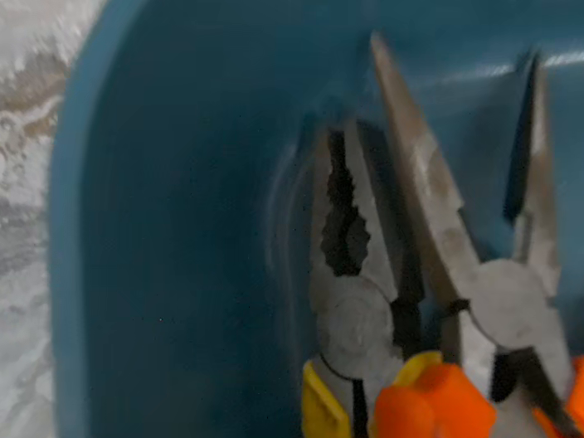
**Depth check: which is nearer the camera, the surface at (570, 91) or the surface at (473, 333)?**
the surface at (473, 333)

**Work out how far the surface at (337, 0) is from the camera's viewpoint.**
4.5 inches

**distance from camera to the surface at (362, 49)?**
5.1 inches

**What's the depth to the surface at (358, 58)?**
5.2 inches

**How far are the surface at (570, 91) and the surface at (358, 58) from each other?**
2.0 inches

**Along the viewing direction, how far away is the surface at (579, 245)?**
4.9 inches

